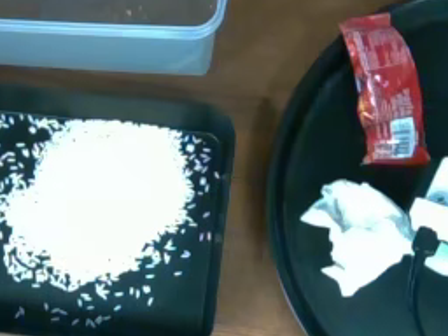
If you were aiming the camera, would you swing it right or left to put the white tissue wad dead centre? right
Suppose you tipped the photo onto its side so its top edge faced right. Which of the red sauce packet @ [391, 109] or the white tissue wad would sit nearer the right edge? the red sauce packet
